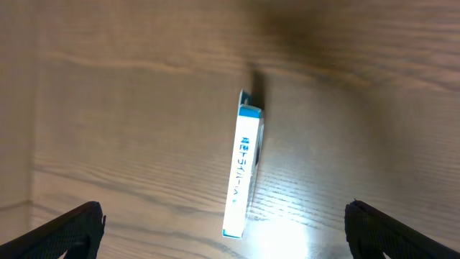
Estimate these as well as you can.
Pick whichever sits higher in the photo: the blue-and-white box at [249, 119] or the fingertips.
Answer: The blue-and-white box at [249, 119].
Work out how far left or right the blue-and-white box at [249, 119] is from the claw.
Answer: Right 1.8 cm.
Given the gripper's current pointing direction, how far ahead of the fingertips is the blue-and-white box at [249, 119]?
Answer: 13.8 cm.
